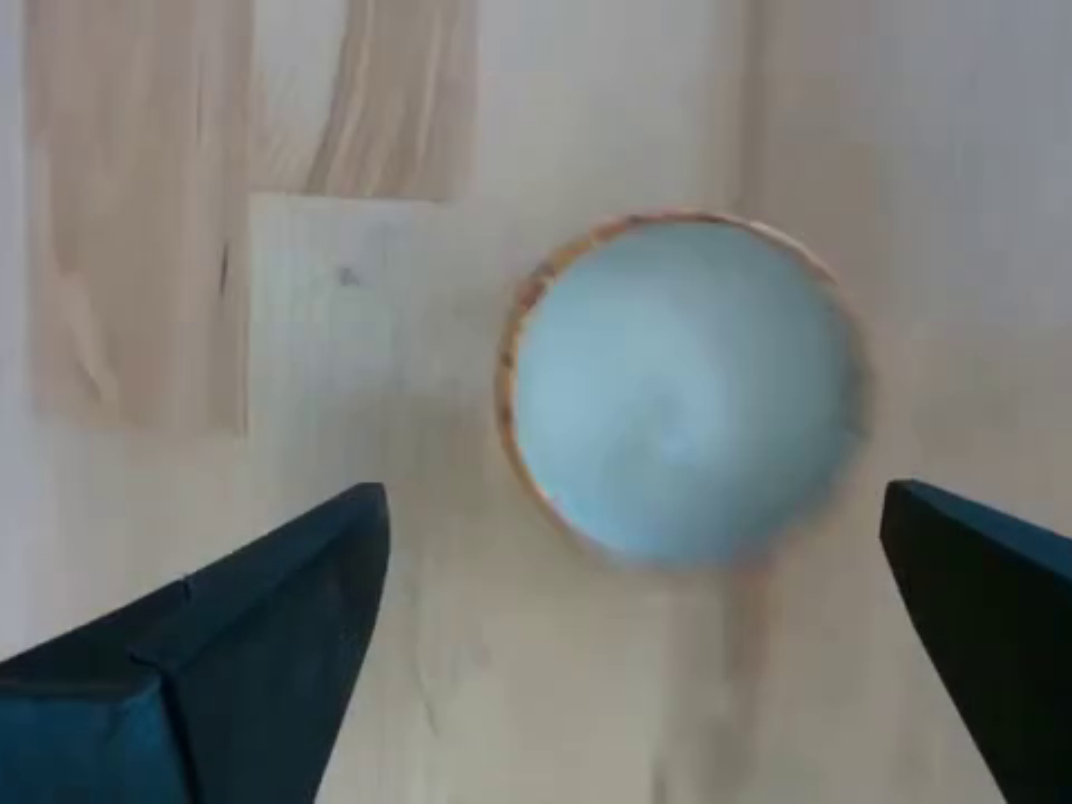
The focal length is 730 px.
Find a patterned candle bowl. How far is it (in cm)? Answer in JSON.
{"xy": [686, 378], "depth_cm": 13.9}
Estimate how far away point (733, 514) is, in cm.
14.3
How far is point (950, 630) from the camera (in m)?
0.092
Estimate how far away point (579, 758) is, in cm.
14.5
